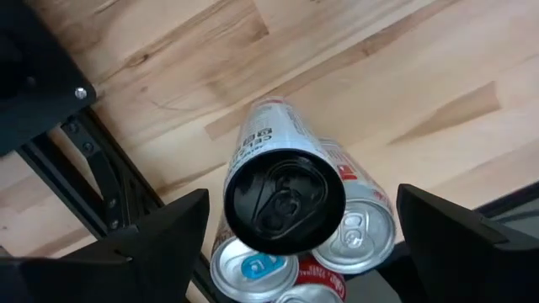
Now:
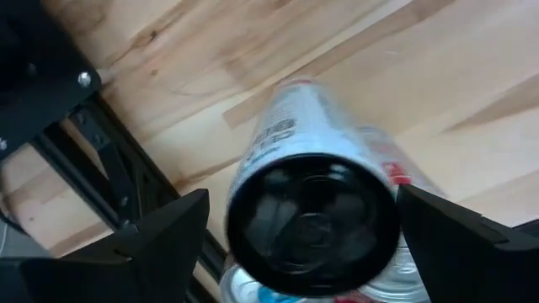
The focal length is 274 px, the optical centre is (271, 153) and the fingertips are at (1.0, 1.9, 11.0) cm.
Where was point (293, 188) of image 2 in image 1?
[272, 173]
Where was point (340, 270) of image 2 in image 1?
[305, 234]
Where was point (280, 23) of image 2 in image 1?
[256, 53]
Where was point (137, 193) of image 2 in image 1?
[125, 196]
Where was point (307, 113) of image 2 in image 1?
[280, 123]
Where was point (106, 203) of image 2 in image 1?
[90, 208]
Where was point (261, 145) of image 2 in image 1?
[250, 144]
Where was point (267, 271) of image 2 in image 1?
[252, 237]
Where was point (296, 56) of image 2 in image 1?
[269, 80]
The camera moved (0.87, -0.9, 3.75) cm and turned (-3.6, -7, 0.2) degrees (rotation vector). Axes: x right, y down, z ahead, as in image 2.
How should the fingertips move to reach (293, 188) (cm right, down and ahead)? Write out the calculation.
Match in image 1: (272, 173)
Lens distortion: small
With the camera's turn undone = (272, 173) rotated by (3.6, 7, -0.2) degrees = (306, 156)
Disparity in y = 156 − 188 = -32 px
Pixels from centre = 156 − 153 = 3 px
Depth = (focal length × move down − pixels from centre × move ahead) / disparity = (274 × (-0.9) − 3 × 3.75) / (-32) = (-246.6 − 11.25) / (-32) = -257.85 / (-32) = 8.1 cm
Right of the camera = (x − centre x) × depth / focal length = (293 − 271) × 8.1 / 274 = 0.7 cm
Down from the camera = (y − centre y) × depth / focal length = (188 − 153) × 8.1 / 274 = 1.0 cm
From the fingertips = (right, down, depth) − fingertips = (0.7, 1.0, 8.1) − (1.0, 1.9, 11.0) = (-0.3, -0.9, -2.9) cm
Between the fingers? no
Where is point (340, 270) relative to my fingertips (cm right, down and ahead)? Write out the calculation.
Match in image 1: (305, 234)
Lens distortion: small
With the camera's turn undone = (305, 234) rotated by (3.6, 7, -0.2) degrees = (339, 217)
Disparity in y = 217 − 270 = -53 px
Pixels from centre = 217 − 153 = 64 px
Depth = (focal length × move down − pixels from centre × move ahead) / disparity = (274 × (-0.9) − 64 × 3.75) / (-53) = (-246.6 − 240) / (-53) = -486.6 / (-53) = 9.2 cm
Right of the camera = (x − centre x) × depth / focal length = (340 − 271) × 9.2 / 274 = 2.3 cm
Down from the camera = (y − centre y) × depth / focal length = (270 − 153) × 9.2 / 274 = 3.9 cm
From the fingertips = (right, down, depth) − fingertips = (2.3, 3.9, 9.2) − (1.0, 1.9, 11.0) = (1.3, 2.0, -1.8) cm
Between the fingers? maybe
